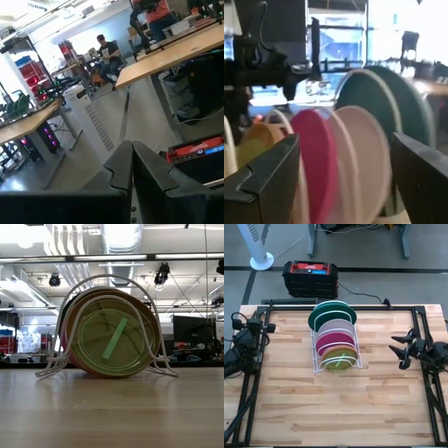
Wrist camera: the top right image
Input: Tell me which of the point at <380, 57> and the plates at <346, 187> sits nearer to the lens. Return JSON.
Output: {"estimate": "plates at <346, 187>"}
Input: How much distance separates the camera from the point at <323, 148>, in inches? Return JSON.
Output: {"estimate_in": 12.8}
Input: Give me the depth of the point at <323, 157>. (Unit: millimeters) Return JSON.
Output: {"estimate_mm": 318}
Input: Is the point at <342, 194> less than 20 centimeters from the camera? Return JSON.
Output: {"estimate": false}
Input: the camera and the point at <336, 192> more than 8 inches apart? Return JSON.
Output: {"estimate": true}
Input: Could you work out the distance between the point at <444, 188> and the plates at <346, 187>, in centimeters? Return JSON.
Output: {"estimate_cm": 27.6}
